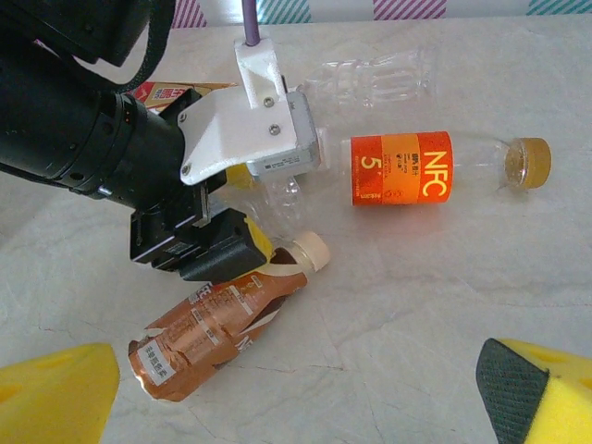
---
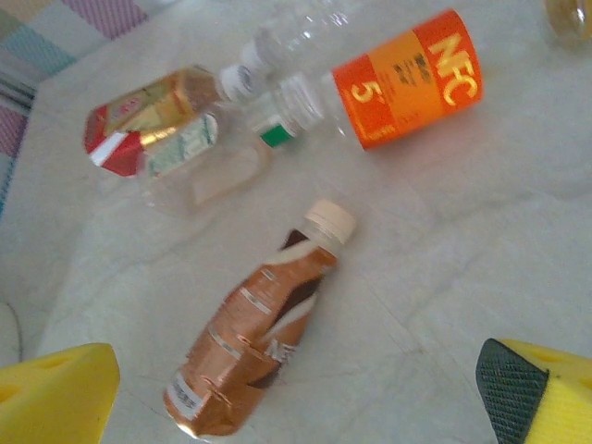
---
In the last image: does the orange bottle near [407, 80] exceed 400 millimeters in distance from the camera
nope

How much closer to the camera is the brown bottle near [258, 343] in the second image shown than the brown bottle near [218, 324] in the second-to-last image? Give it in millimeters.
39 millimeters

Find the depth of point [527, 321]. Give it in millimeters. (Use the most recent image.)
192 millimeters

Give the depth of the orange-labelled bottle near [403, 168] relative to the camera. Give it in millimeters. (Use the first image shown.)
276 millimeters

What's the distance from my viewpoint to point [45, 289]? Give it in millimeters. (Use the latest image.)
440 millimeters

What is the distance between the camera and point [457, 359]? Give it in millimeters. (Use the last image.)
203 millimeters

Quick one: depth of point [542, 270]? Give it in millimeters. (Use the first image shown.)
267 millimeters

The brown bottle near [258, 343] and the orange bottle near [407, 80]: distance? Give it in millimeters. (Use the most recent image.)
174 millimeters

